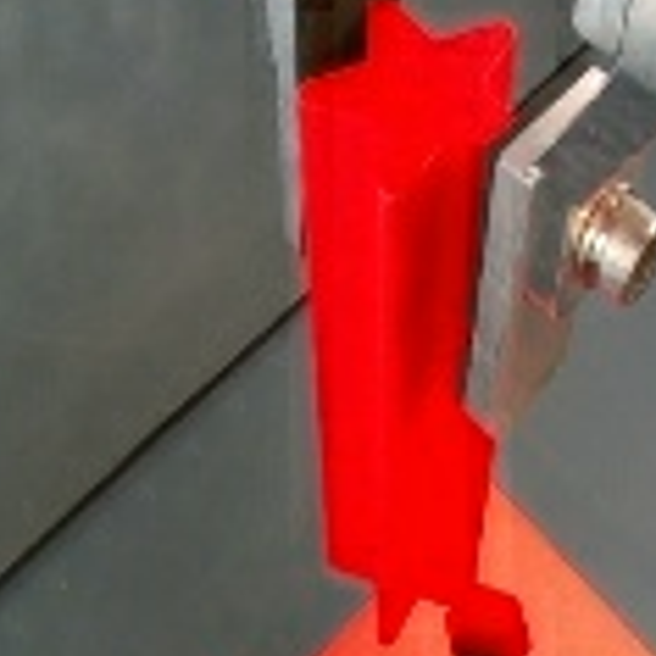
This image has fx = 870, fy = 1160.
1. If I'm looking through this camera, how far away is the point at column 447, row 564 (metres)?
0.179 metres
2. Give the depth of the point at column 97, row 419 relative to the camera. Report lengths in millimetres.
440 millimetres
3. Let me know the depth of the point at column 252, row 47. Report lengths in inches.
19.2 inches
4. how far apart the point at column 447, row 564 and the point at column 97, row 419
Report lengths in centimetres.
29.6 centimetres
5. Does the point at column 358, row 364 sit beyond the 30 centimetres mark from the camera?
no
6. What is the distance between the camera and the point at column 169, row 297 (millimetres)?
461 millimetres
